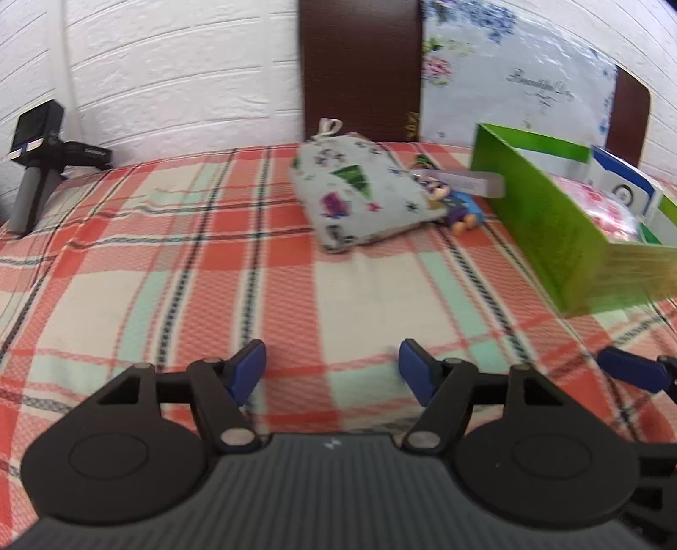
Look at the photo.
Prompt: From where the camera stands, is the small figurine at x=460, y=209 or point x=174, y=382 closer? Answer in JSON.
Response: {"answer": "point x=174, y=382"}

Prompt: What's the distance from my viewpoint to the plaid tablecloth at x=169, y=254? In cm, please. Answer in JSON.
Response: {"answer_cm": 22.4}

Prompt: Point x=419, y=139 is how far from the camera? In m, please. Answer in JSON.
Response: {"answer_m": 0.442}

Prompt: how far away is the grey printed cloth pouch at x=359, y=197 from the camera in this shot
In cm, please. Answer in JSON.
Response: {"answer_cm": 21.4}

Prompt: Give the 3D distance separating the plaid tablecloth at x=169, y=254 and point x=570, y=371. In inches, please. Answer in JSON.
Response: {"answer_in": 11.4}

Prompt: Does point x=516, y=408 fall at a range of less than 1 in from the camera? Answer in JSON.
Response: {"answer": false}

